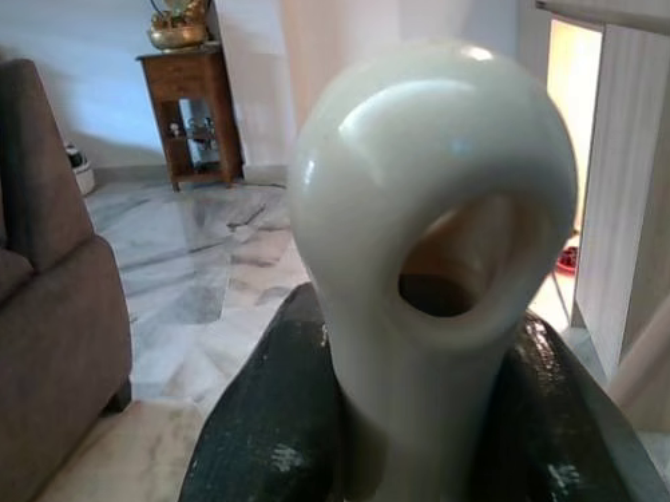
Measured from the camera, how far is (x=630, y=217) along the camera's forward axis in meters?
0.980

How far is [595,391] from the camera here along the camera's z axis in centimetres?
6.8

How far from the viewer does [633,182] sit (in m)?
0.966

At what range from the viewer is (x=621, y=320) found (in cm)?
103.1

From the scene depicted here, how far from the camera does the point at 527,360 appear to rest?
0.225 feet

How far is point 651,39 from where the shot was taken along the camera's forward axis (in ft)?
2.943

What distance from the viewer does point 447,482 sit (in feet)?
0.238

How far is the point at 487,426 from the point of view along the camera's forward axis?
0.070 meters

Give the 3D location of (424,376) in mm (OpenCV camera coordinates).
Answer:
(10, 14, 61)

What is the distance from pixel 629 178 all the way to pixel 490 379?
1.079 m

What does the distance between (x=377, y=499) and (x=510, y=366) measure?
2.7 cm

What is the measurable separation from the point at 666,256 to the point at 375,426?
103.2 centimetres

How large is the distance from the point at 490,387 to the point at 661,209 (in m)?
0.987

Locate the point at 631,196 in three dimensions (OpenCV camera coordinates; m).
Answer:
(0.545, -0.101, 0.973)

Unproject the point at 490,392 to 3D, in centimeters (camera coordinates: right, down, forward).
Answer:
(1.9, 1.8, 6.7)

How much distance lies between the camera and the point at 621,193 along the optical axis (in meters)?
1.036
